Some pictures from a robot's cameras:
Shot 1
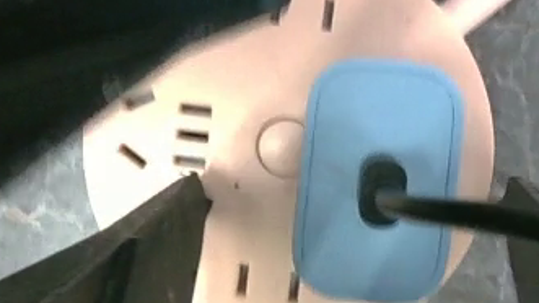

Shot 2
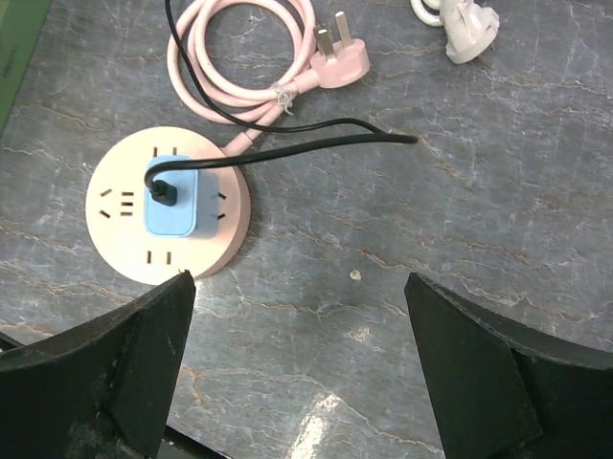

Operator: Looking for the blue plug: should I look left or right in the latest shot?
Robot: left
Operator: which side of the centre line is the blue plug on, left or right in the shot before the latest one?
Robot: right
